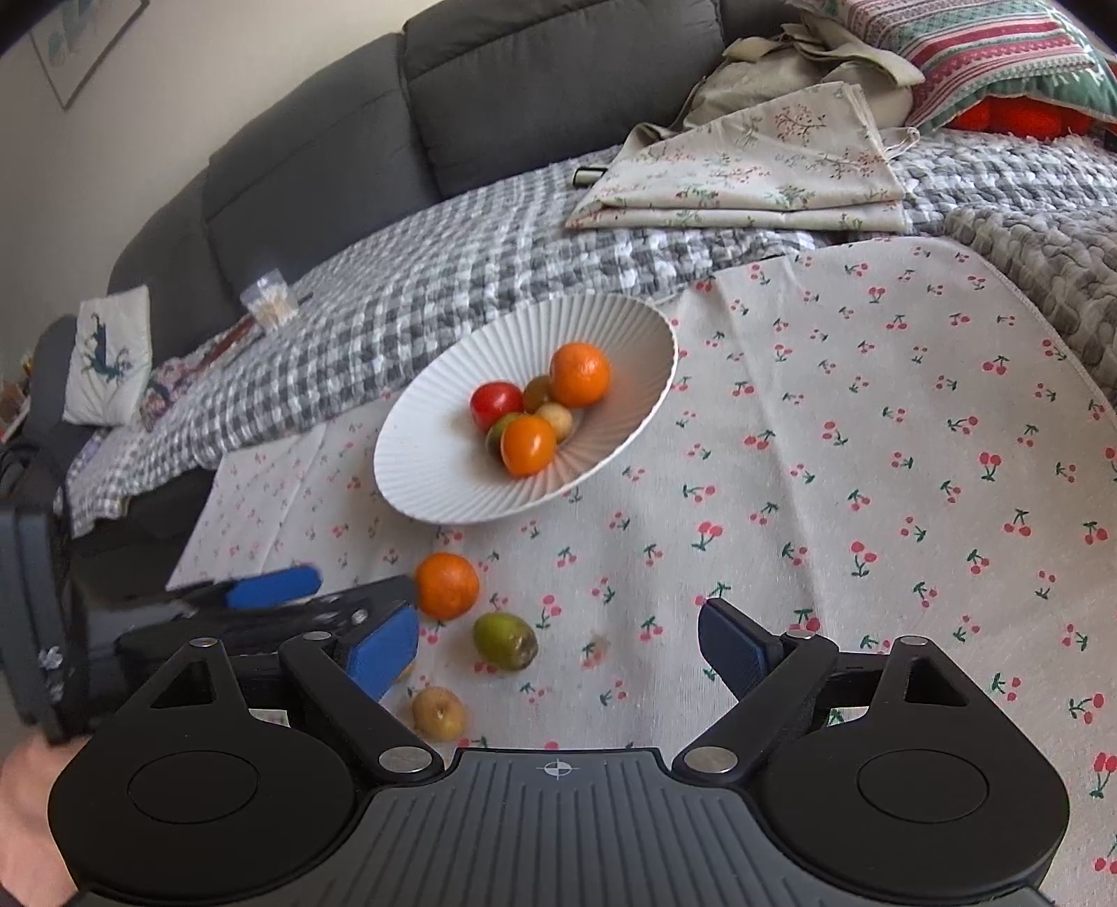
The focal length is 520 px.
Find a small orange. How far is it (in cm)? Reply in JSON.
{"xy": [579, 370], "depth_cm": 31.3}
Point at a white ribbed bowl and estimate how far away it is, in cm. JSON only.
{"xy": [436, 470], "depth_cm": 34.1}
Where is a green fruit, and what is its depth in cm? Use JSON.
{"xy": [506, 640], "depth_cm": 23.3}
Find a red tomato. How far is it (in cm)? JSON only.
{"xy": [498, 398], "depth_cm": 34.8}
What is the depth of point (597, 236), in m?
0.434
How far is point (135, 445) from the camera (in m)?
0.797
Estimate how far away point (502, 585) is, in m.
0.284
